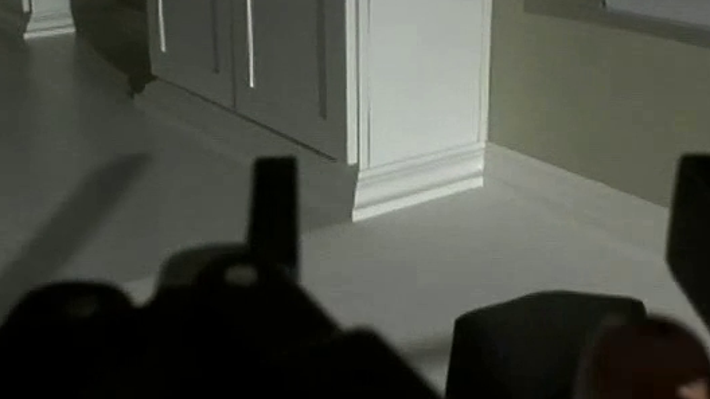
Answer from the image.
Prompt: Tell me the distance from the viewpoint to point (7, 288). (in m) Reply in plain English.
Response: The depth is 1.49 m.

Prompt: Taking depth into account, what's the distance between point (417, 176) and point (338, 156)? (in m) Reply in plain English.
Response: About 0.16 m, straight-line.

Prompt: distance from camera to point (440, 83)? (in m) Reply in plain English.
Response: Maybe 1.85 m.

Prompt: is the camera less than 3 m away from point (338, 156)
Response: yes

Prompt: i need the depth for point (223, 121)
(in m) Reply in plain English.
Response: Maybe 2.16 m.

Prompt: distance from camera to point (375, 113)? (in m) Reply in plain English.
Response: Around 1.78 m.

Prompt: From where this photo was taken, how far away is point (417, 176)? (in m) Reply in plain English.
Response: Close to 1.87 m.

